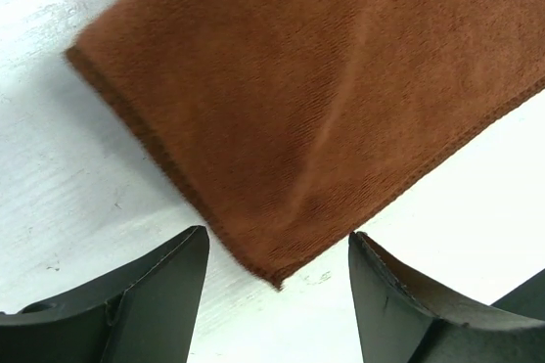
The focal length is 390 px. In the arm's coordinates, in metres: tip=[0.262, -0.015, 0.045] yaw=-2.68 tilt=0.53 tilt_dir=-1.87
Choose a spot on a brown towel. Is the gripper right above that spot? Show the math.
Brown towel: pixel (295, 87)
Where the gripper would land: (257, 207)
Offset right in the picture ~ 0.016 m
Offset up in the picture ~ 0.051 m
Picture right, in the arm's axes = (cos(yaw), sin(yaw)) = (cos(-2.68), sin(-2.68)) = (-0.895, -0.445)
Picture up, in the arm's axes = (-sin(yaw), cos(yaw)) = (0.445, -0.895)
Move = offset right * picture right + offset up * picture up = 0.016 * (-0.895, -0.445) + 0.051 * (0.445, -0.895) = (0.008, -0.053) m
Goal = tip + move = (0.262, -0.015) + (0.008, -0.053) = (0.270, -0.068) m
Length of the move = sqrt(0.008**2 + (-0.053)**2) = 0.054 m
Lined up (within 0.02 m)? 0.054 >= 0.02, so no
